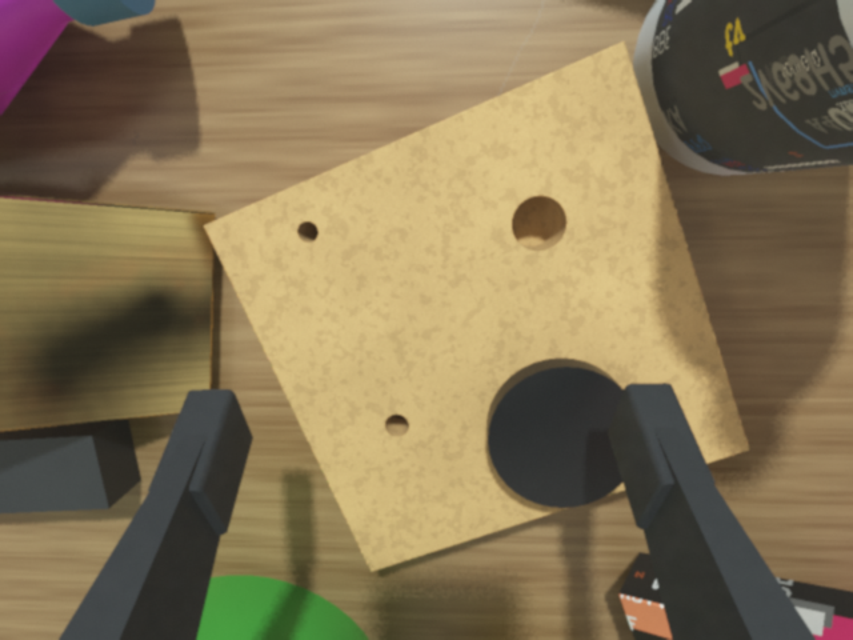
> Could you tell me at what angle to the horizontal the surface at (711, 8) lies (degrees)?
90°.
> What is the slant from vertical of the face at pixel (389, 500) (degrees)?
90°.
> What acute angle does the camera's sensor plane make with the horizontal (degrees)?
13°.
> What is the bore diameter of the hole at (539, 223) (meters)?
0.014 m.
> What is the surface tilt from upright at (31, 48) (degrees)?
8°.
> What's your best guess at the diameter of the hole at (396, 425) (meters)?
0.007 m.
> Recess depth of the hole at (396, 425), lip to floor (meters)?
0.013 m.
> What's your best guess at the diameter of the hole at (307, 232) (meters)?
0.006 m.
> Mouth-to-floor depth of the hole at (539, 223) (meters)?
0.015 m.
